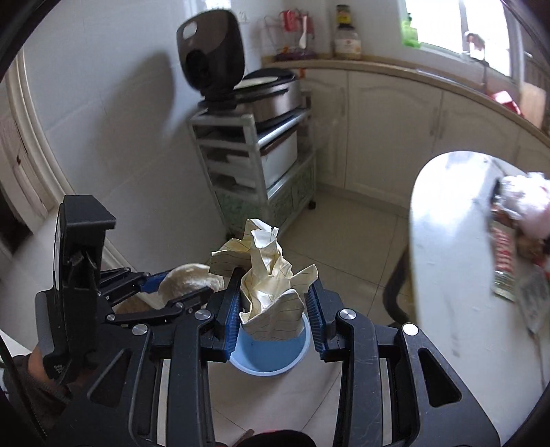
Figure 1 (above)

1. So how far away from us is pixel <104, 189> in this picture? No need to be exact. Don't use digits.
fifty-two centimetres
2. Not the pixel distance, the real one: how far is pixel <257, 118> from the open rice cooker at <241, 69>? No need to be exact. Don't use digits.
eighteen centimetres
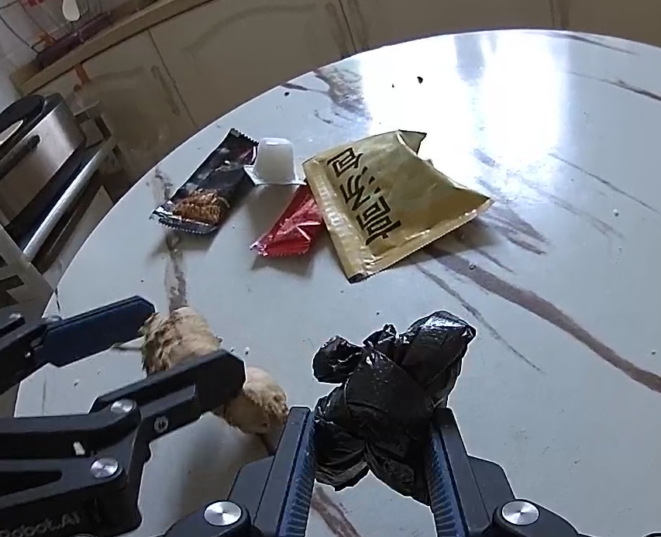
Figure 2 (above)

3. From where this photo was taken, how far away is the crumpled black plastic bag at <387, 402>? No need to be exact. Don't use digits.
eleven centimetres
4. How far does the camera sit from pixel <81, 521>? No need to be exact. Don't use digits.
nine centimetres
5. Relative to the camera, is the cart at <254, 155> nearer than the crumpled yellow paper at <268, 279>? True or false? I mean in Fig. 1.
false
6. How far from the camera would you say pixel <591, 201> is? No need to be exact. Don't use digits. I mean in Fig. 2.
twenty-one centimetres
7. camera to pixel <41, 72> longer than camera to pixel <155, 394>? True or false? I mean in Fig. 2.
true
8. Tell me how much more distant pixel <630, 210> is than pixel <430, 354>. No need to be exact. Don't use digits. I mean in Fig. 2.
nine centimetres
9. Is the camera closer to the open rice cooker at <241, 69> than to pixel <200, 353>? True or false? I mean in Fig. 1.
false
